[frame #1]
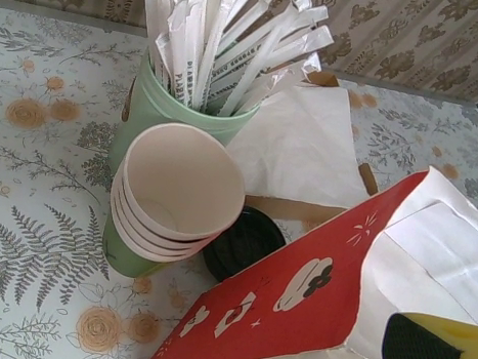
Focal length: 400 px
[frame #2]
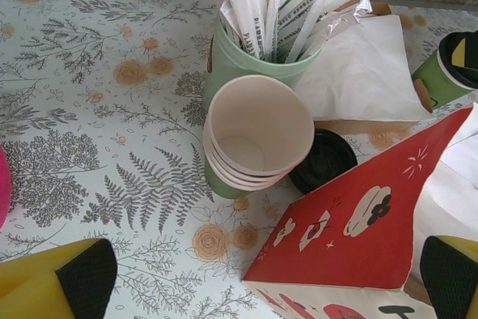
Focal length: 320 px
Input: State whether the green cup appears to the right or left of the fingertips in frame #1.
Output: left
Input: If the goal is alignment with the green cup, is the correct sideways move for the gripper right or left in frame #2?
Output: right
